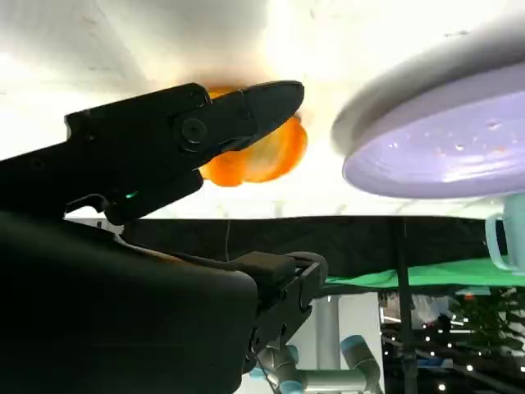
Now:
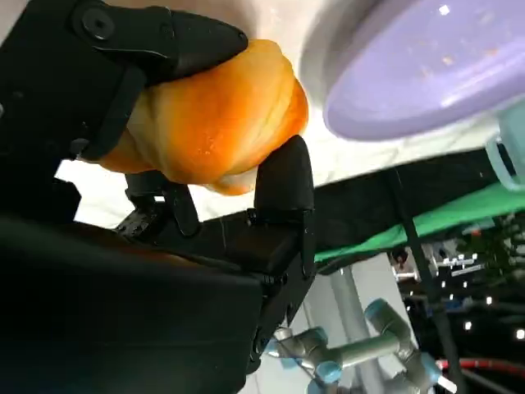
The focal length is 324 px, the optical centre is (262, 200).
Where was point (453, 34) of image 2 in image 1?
[466, 131]
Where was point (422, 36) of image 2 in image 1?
[439, 127]
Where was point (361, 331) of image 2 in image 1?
[332, 360]
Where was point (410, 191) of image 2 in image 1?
[413, 241]
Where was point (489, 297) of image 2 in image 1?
[470, 365]
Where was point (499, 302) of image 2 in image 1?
[479, 373]
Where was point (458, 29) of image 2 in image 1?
[471, 129]
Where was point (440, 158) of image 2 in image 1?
[450, 218]
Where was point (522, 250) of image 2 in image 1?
[515, 328]
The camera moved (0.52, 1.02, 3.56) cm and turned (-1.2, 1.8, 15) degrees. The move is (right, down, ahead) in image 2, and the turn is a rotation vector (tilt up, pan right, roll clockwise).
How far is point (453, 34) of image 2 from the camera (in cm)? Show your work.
In image 1: (466, 131)
Lens distortion: small
With the camera's turn undone = (466, 131) rotated by (1.2, -1.8, -15) degrees = (428, 77)
Parallax in y = 77 - 34 = 43 px
Pixels from centre = 77 - 200 = -123 px
Depth = (focal length · move down - pixels from centre · move ahead) / parallax = (324 · 1.02 - (-123) · 3.56) / 43 = (330.48 - (-437.88)) / 43 = 768.36 / 43 = 17.9 cm
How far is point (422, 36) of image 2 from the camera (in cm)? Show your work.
In image 1: (439, 127)
Lens distortion: small
With the camera's turn undone = (439, 127) rotated by (1.2, -1.8, -15) degrees = (402, 79)
Parallax in y = 79 - 36 = 43 px
Pixels from centre = 79 - 200 = -121 px
Depth = (focal length · move down - pixels from centre · move ahead) / parallax = (324 · 1.02 - (-121) · 3.56) / 43 = (330.48 - (-430.76)) / 43 = 761.24 / 43 = 17.7 cm
